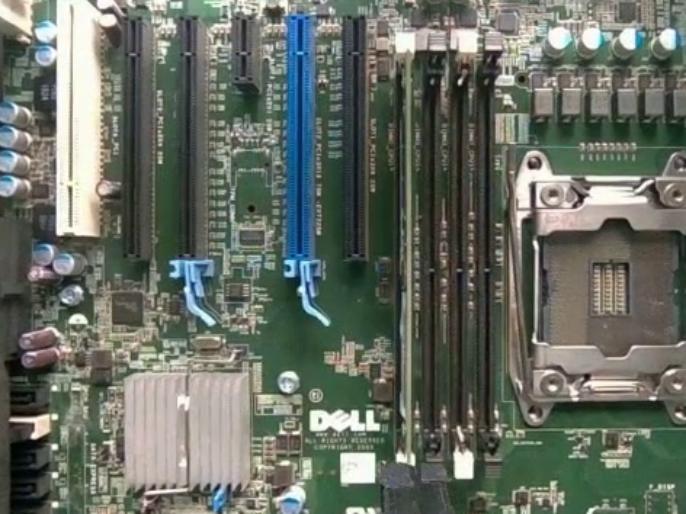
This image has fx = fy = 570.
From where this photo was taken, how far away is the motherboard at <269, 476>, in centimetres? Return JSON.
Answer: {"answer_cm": 22.1}
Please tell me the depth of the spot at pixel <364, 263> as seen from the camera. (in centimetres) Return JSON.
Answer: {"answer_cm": 21.9}
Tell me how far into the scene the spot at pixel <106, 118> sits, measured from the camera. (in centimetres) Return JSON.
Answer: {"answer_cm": 22.8}
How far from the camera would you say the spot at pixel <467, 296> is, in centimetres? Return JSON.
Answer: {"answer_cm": 21.4}
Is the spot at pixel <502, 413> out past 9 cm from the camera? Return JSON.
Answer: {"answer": true}
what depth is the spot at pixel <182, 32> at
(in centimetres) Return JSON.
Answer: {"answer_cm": 21.7}
